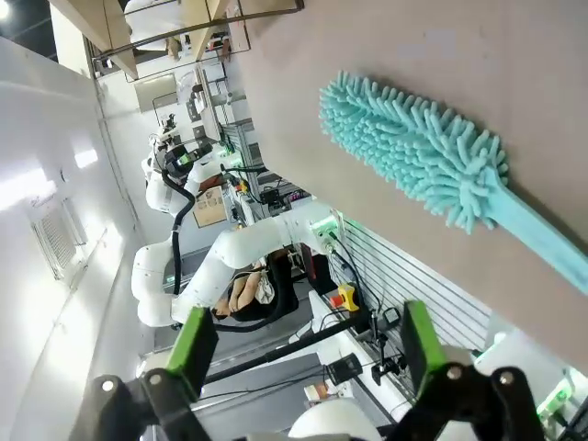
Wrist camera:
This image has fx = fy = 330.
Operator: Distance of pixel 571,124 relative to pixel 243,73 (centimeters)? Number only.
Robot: 102
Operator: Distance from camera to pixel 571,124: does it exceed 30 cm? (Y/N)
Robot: N
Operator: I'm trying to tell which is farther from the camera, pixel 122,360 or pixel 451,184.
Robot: pixel 122,360
